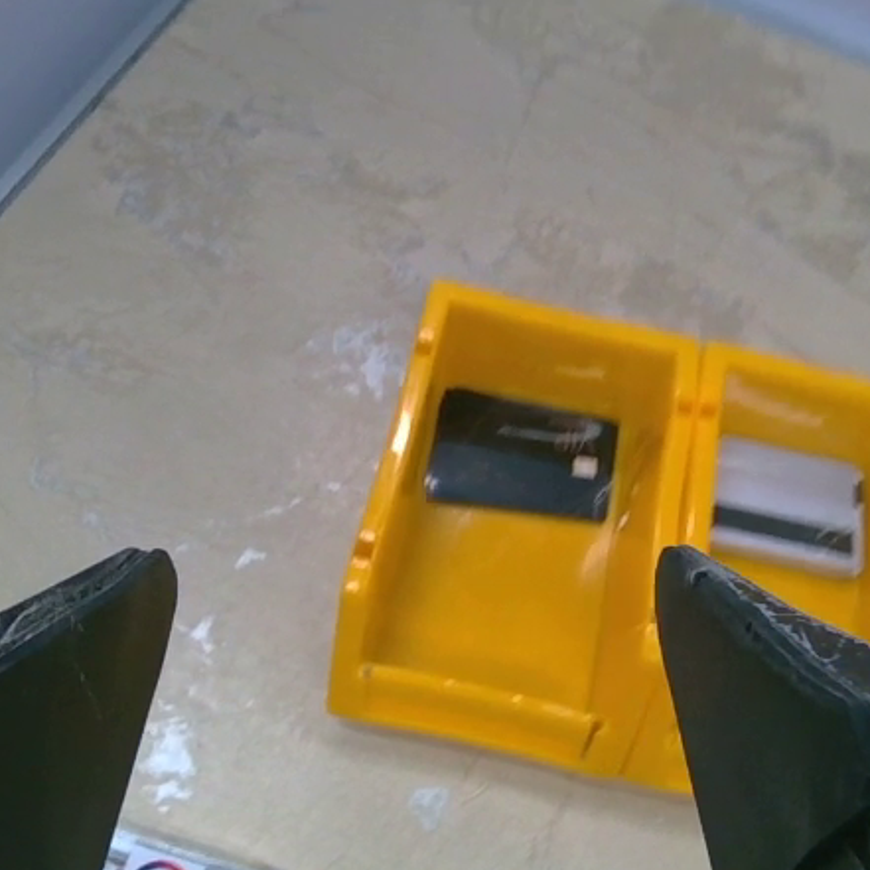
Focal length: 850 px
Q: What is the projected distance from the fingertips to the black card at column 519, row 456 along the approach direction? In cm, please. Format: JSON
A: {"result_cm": 18.7}
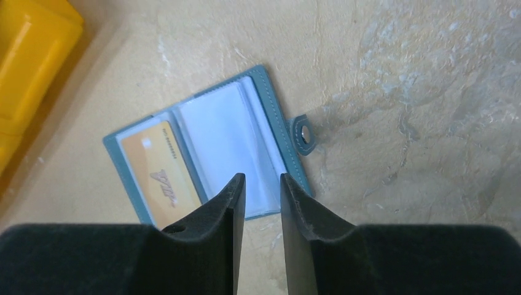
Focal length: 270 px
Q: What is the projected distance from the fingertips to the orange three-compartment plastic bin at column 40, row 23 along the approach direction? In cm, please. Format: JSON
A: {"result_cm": 9.5}
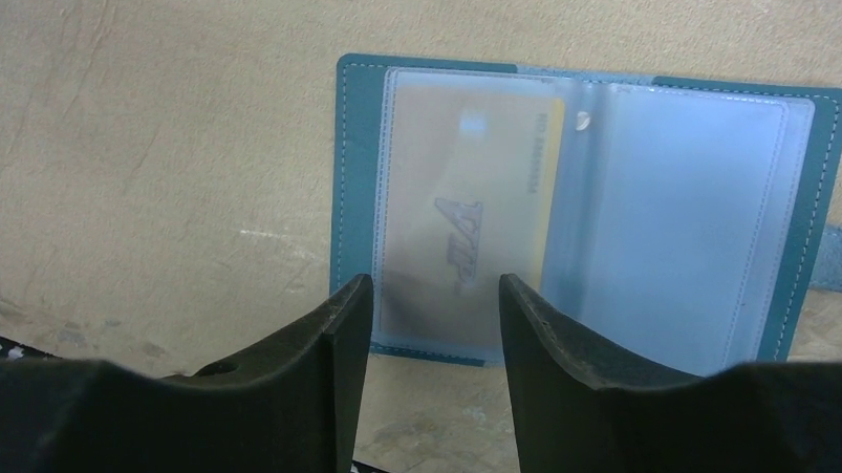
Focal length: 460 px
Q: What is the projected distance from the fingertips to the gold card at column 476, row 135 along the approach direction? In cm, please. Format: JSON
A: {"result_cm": 4.1}
